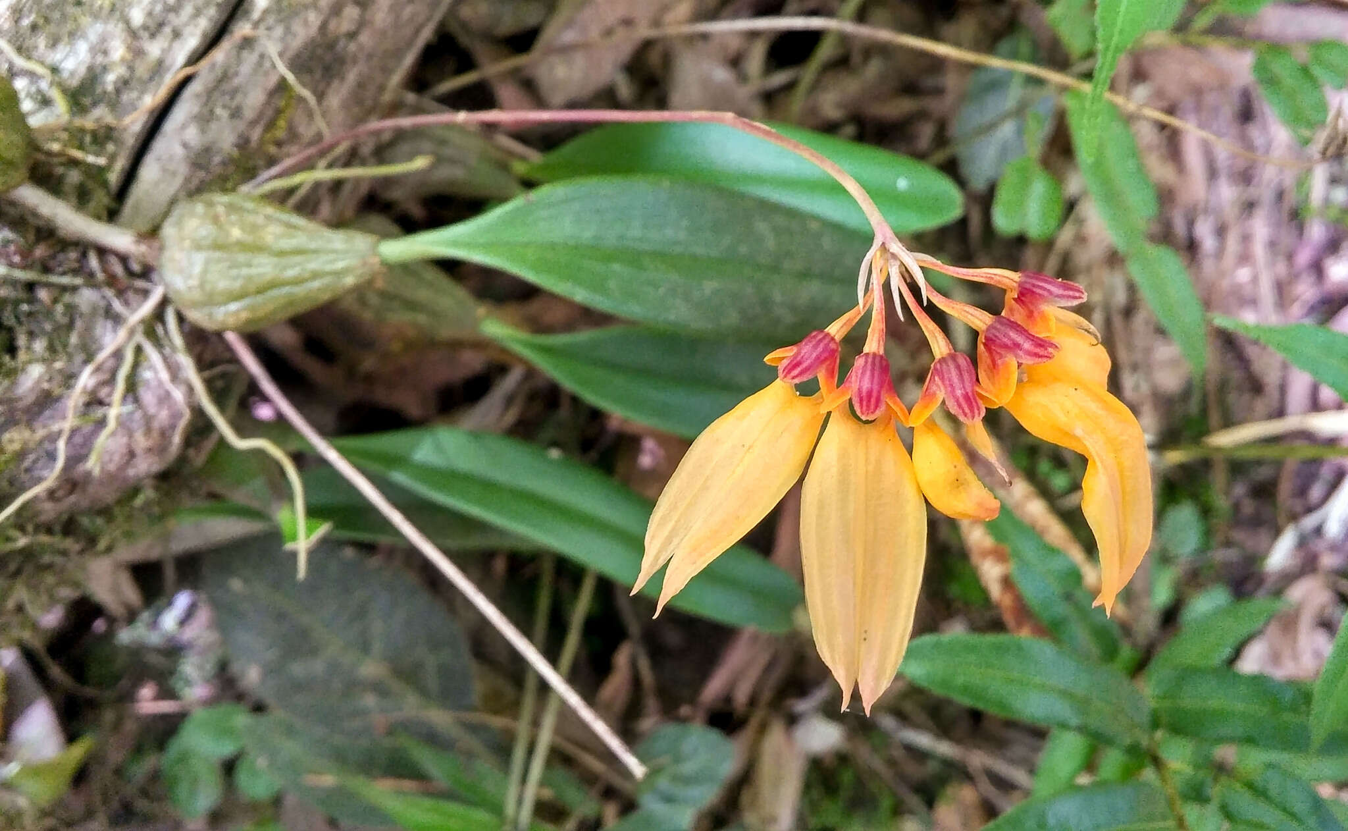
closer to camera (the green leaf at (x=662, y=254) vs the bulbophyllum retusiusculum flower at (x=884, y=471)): the bulbophyllum retusiusculum flower
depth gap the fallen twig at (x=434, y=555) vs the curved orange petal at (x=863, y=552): 32 mm
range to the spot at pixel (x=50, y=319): 118 mm
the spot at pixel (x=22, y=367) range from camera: 115 mm
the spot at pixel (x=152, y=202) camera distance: 120 mm
